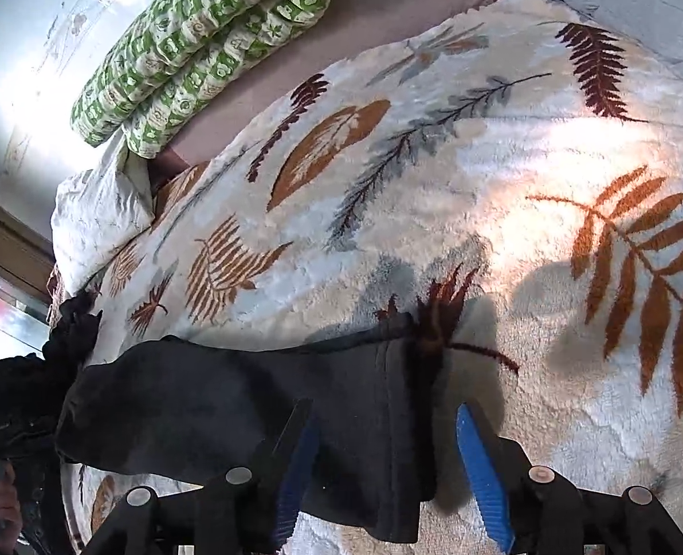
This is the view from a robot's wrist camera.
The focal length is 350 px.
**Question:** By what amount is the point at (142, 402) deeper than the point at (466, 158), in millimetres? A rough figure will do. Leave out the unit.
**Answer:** 41

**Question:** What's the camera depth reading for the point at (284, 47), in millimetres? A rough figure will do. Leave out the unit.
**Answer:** 482

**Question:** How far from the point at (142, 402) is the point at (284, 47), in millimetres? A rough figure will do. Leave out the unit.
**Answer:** 533

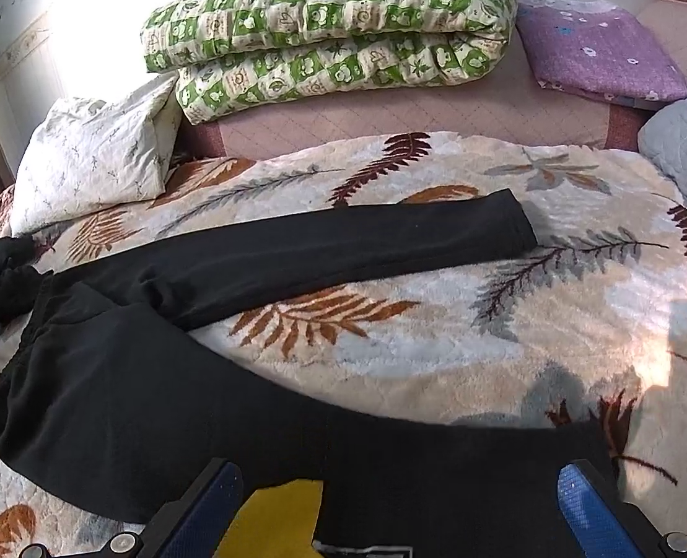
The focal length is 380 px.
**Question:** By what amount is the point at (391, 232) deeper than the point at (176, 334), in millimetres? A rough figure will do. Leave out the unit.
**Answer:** 70

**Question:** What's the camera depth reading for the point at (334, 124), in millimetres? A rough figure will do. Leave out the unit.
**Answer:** 569

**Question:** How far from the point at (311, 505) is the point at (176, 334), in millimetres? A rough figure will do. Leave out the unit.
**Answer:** 172

